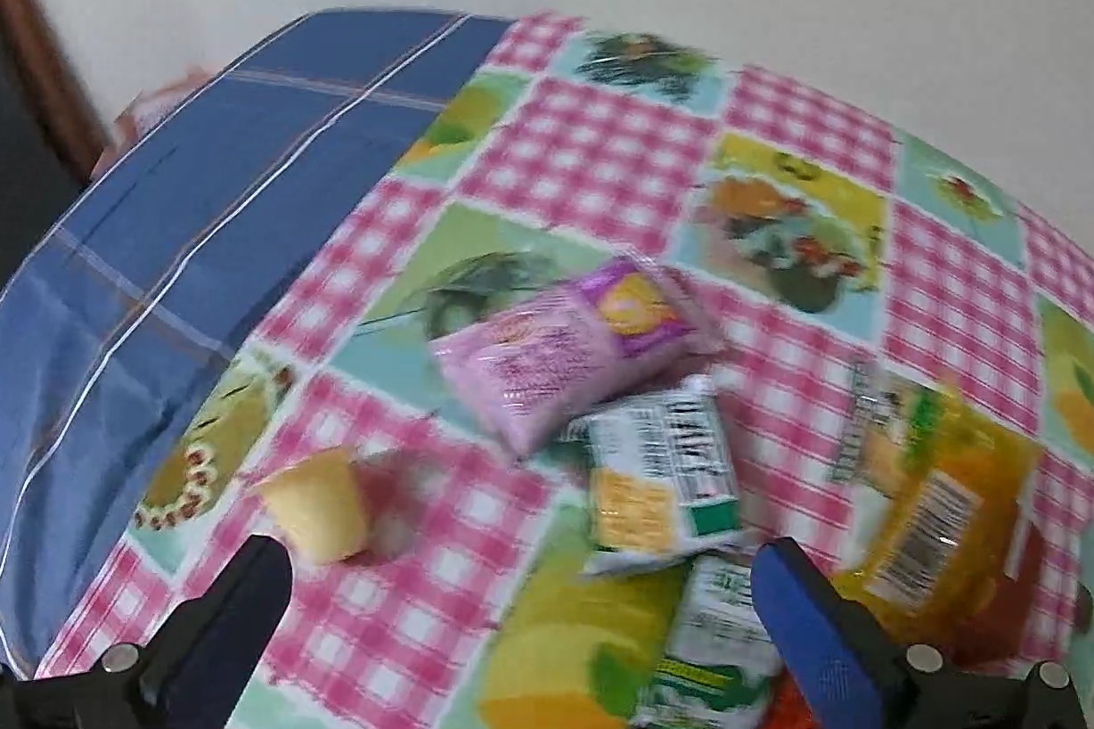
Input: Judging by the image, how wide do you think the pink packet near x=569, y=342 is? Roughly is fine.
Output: around 52 millimetres
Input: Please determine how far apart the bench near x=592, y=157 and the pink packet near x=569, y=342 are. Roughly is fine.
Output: around 149 millimetres
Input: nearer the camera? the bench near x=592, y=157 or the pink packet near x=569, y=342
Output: the pink packet
